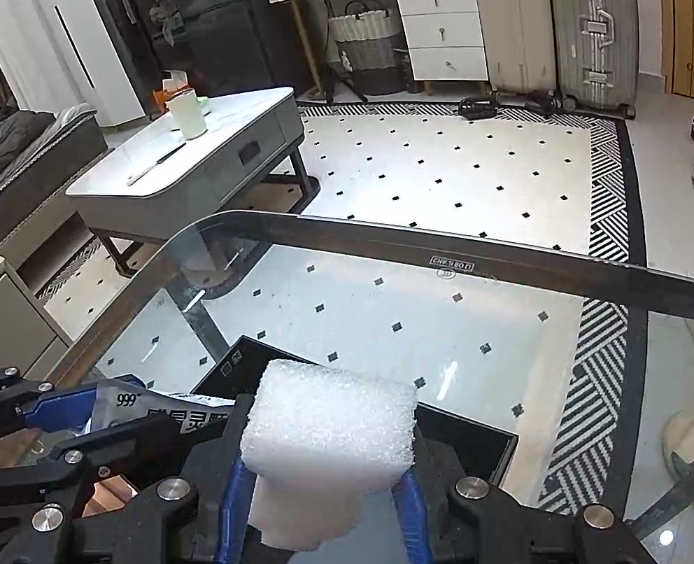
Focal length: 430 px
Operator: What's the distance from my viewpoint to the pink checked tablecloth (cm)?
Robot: Not found
Operator: Where in the image can you see the white foam block?
Robot: (332,448)
Operator: Where in the image do you see the low white table, and how far from the camera (in cm)?
Robot: (196,161), 94.0 cm
Operator: 30 cm — is the sachet closer than that to the camera? True or false?
Robot: True
Operator: Please compute the straight-line distance between the spot at (460,477) and the box seen at (469,434). [cm]
Robot: 11.6 cm
Operator: What's the distance between the spot at (371,209) and the spot at (512,106) (cm)?
Robot: 89.5 cm
Operator: distance between the spot at (313,381) and the spot at (91,115) (cm)?
Robot: 202.3 cm
